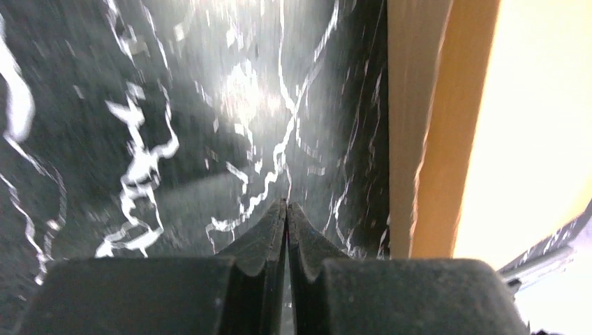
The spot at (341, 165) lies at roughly 0.202 metres from the camera.
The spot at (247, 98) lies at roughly 0.151 metres from the camera.
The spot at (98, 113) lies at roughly 0.125 metres from the camera.
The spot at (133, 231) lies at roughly 0.159 metres from the camera.
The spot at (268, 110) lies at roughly 0.159 metres from the camera.
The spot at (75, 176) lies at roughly 0.133 metres from the camera.
